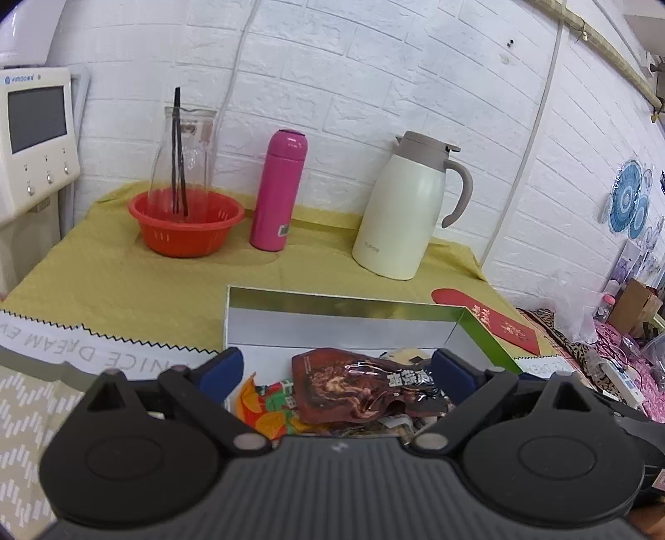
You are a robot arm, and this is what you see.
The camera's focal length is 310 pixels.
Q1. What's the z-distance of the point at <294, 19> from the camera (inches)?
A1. 15.6 inches

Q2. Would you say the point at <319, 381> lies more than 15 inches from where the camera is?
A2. nope

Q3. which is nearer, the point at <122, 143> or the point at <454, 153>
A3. the point at <122, 143>

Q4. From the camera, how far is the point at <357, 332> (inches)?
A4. 12.9 inches

